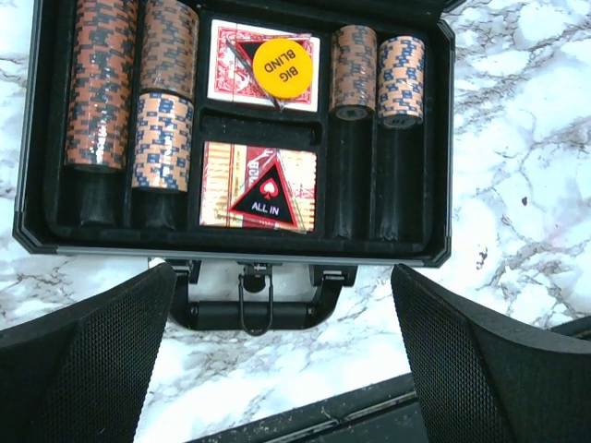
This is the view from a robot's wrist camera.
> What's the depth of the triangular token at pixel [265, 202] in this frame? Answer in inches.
11.1
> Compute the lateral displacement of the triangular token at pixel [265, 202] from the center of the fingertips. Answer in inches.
left: 0.7
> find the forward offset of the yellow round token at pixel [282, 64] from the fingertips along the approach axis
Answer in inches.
7.9
